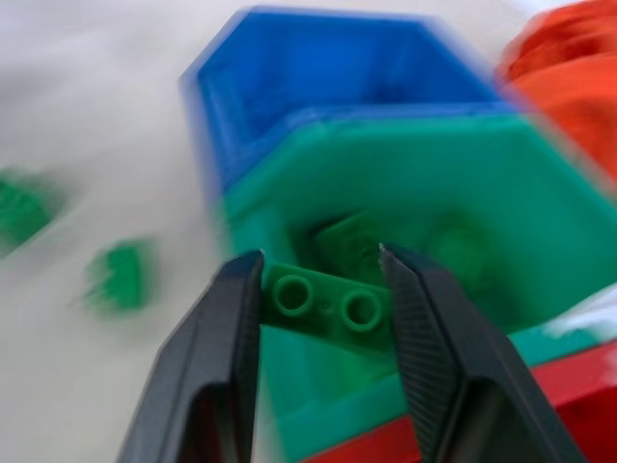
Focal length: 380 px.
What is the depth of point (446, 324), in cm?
6.2
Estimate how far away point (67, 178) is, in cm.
23.4
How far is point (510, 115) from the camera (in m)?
0.192
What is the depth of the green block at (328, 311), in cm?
9.0
